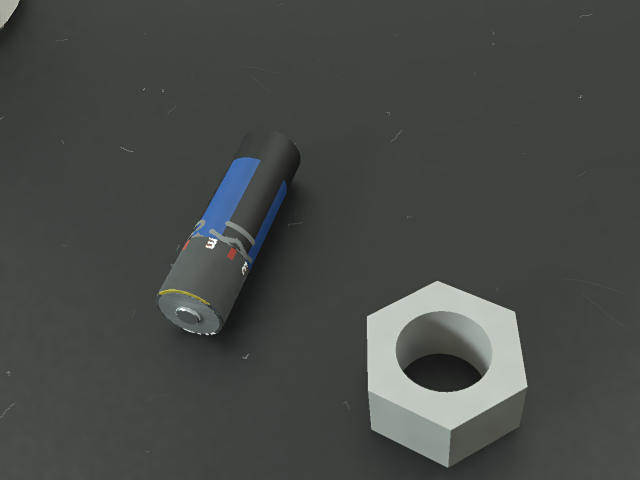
Compare the depth of the point at [619, 466] and the battery located at [229, 234]; which is closer to the camera?
the point at [619, 466]
Tell me which of the point at [168, 191] and the nut located at [460, 336] is more distant from the lens.
the point at [168, 191]
Depth to the point at [398, 370], please.
about 196 millimetres
From where this photo was taken, how far away is the point at [189, 272]?
about 222 millimetres
Estimate the camera's range to the point at [443, 305].
about 208 millimetres
